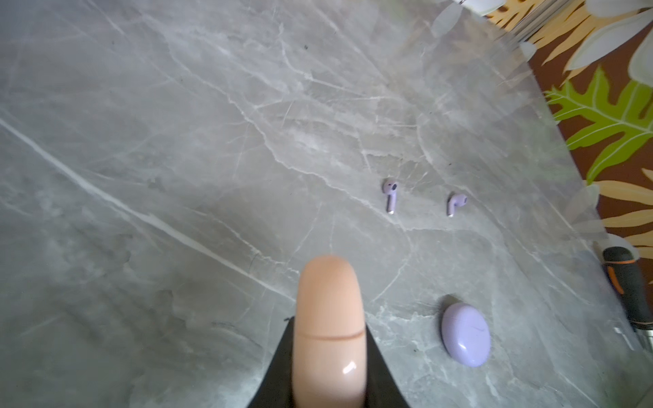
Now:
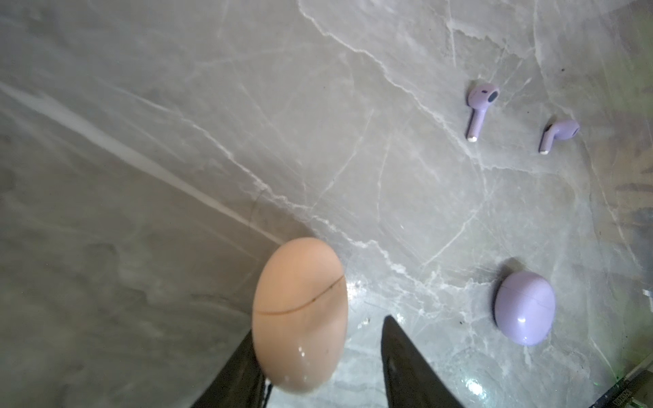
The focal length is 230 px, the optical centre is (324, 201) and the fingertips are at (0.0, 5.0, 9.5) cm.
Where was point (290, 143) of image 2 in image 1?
[272, 226]
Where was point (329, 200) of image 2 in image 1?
[298, 257]
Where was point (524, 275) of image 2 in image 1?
[458, 305]
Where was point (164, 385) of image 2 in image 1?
[190, 390]
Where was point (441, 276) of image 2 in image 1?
[389, 310]
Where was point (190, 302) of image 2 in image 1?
[211, 328]
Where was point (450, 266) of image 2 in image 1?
[394, 302]
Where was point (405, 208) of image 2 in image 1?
[351, 260]
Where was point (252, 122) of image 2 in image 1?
[250, 217]
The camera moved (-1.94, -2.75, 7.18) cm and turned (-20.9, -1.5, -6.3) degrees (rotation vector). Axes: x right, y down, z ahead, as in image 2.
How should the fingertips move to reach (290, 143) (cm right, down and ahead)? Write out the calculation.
Same point in image 1: (272, 226)
Lens distortion: small
Without the rotation = (272, 226) rotated by (20.9, 1.5, 6.3) degrees = (279, 135)
Disparity in x = 279 - 290 = -11 px
Pixels from centre = 279 - 324 = -45 px
Depth = (focal length * move right - pixels from centre * move ahead) / disparity = (230 * (-1.94) - (-45) * 7.18) / (-11) = (-446.2 - (-323.1)) / (-11) = -123.1 / (-11) = 11.2 cm
Right of the camera ≈ -1.7 cm
Down from the camera ≈ -2.6 cm
From the fingertips = (right, down, depth) - fingertips = (-1.7, -2.6, 11.2) - (0.0, 5.0, 9.5) = (-1.7, -7.6, 1.7) cm
Between the fingers? no
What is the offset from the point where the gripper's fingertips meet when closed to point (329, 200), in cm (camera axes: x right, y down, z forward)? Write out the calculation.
Same point in image 1: (298, 257)
Lens distortion: small, but non-square pixels can throw off triangulation
Depth by eye ≈ 11.4 cm
Right of the camera = (x - centre x) * depth / focal length = (329 - 324) * 11.4 / 230 = 0.2 cm
Down from the camera = (y - centre y) * depth / focal length = (200 - 201) * 11.4 / 230 = 0.0 cm
From the fingertips = (right, down, depth) - fingertips = (0.2, 0.0, 11.4) - (0.0, 5.0, 9.5) = (0.2, -5.0, 1.9) cm
Between the fingers? no
